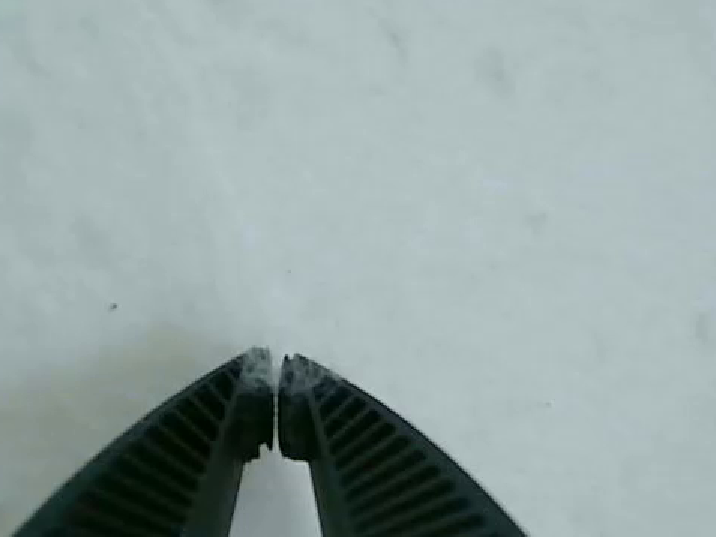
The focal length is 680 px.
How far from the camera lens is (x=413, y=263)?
0.553ft

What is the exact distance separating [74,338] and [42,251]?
0.021 metres

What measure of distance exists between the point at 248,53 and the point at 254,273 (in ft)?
0.175

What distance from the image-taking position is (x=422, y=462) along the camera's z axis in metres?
0.103

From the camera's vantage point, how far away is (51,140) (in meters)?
0.154

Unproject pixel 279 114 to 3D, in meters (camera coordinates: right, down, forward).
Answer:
(-0.019, -0.037, 0.165)

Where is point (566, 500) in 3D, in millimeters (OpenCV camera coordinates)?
(51, 57, 172)

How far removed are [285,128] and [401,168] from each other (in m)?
0.030

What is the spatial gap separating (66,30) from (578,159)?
0.129 metres

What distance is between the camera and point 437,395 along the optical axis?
0.549ft

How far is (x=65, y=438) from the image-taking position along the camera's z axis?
14.9 centimetres

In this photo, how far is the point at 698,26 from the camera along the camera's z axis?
0.190 m

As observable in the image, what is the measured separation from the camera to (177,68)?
16.1 centimetres

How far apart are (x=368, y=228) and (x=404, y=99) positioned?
0.110 ft

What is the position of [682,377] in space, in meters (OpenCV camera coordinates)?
(0.082, 0.028, 0.181)

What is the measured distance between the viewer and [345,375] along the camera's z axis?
16.3 cm

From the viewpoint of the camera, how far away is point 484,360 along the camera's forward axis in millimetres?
170

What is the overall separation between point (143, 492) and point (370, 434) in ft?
0.119
